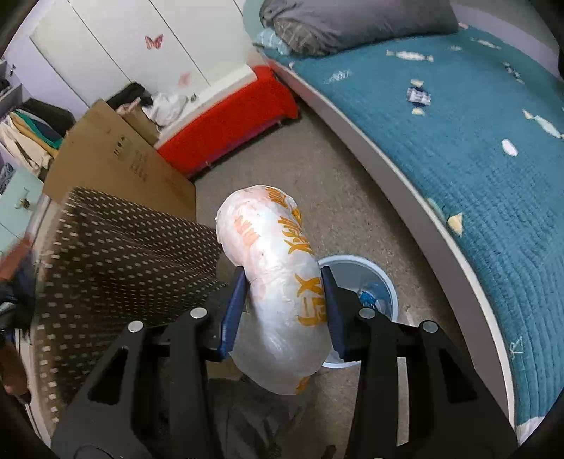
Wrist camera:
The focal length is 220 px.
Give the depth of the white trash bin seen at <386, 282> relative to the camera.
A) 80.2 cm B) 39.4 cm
B)
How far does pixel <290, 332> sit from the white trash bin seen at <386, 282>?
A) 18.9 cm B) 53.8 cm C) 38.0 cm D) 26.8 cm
C)
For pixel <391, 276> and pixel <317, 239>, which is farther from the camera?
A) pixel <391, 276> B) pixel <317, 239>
B)
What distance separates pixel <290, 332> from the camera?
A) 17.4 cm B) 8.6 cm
B)
